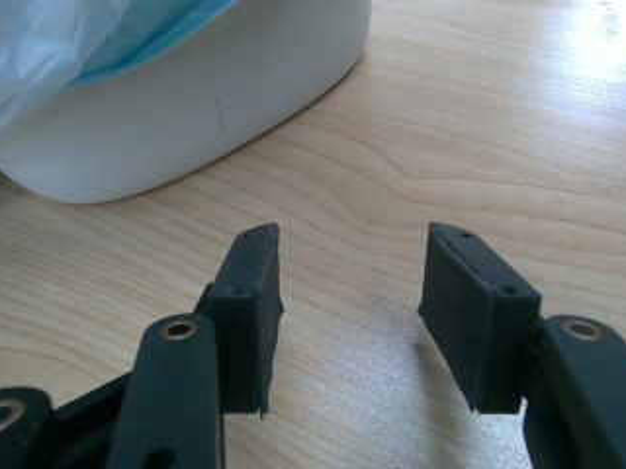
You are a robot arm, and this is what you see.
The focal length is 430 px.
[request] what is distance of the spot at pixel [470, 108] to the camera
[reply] 17.1 centimeters
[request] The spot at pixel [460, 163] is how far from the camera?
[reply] 15.4 centimeters
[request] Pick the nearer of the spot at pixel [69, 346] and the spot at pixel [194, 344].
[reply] The spot at pixel [194, 344]
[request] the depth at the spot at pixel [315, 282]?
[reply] 13.2 centimeters
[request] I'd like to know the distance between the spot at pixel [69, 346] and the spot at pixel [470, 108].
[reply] 16.7 centimeters
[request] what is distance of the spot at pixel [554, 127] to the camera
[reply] 15.9 centimeters
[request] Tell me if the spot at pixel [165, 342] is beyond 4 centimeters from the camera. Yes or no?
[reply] Yes
